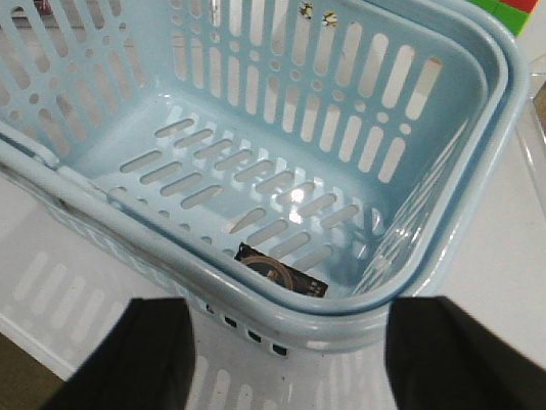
Query: The spot at pixel (420,402) and the spot at pixel (297,243): which is further from the camera?
Result: spot at pixel (297,243)
Query: How far does the camera sit from the spot at pixel (181,322) in m?
Result: 0.103
Query: Is the spot at pixel (267,218) less than 0.5 meters from the camera? Return a boolean.
Result: true
Query: Tell me how far it is between the spot at pixel (125,74) and the spot at pixel (297,243). Give it in m.
Result: 0.208
Query: How far does the spot at pixel (125,74) lie from the point of view of this shot in m?
Result: 0.436
